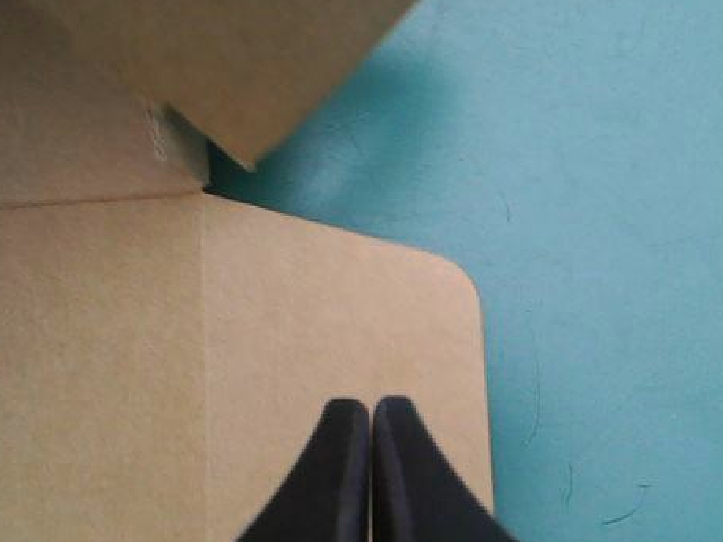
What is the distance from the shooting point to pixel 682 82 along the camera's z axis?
29.6 cm

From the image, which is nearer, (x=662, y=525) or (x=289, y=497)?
(x=289, y=497)

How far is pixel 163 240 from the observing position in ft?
0.969

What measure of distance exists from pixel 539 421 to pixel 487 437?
0.023 m

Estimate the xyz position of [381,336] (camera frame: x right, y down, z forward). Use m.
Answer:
(0.007, 0.024, 0.283)

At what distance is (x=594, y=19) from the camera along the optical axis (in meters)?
0.302

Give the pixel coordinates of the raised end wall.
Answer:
[229,3]

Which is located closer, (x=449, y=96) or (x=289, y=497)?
(x=289, y=497)

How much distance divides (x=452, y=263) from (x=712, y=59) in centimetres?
12.6

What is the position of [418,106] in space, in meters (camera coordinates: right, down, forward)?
(0.022, -0.065, 0.304)

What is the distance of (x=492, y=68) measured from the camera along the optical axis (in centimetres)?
30.3

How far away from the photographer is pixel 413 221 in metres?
0.298

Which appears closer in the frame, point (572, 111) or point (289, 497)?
point (289, 497)

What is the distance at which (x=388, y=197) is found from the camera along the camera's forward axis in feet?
0.985

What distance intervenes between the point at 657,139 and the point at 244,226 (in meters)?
0.159

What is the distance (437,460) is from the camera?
0.324 ft

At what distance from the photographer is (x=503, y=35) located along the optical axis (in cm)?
30.4

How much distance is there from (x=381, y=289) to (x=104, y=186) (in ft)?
0.377
